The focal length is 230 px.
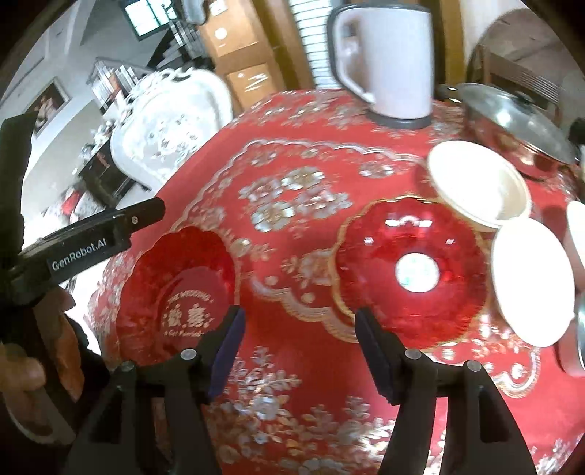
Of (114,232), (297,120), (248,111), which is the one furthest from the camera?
(248,111)

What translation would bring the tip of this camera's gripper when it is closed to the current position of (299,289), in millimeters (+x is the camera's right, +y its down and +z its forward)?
(0, 4, 106)

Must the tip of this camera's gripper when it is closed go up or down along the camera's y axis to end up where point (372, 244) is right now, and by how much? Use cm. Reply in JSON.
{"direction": "up", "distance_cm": 4.3}

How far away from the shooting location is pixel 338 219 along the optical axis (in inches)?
10.57

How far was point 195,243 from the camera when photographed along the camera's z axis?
0.881 feet

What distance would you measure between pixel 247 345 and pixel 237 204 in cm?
21.2

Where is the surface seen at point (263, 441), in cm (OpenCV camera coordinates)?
(-3.4, 18.5, 15.9)

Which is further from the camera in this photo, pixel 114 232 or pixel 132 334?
pixel 132 334

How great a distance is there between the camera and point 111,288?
333mm

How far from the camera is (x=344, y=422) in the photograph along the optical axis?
6.09 inches

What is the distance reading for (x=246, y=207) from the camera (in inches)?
12.79

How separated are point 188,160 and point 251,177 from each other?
0.26m

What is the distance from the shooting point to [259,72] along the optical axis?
2.761 feet

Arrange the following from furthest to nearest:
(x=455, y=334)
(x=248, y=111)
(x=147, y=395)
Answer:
(x=248, y=111)
(x=455, y=334)
(x=147, y=395)

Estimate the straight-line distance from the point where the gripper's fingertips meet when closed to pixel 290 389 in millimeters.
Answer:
109

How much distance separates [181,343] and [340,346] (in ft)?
0.62

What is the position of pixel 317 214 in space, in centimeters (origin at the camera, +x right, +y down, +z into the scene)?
(2.4, -4.7, 28.1)

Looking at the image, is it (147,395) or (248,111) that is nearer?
(147,395)

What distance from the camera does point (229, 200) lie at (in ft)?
1.14

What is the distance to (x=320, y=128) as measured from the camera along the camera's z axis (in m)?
0.40

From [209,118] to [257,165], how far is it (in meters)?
0.54

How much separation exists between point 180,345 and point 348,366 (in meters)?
0.20

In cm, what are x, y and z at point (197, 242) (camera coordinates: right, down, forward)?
(-12.9, -1.1, 26.7)

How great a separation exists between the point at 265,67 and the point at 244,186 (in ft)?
2.94

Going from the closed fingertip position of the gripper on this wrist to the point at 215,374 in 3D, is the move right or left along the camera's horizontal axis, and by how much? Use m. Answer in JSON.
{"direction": "left", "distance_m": 0.033}

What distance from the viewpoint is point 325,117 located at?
41.7cm

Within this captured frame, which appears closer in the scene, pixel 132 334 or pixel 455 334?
pixel 455 334
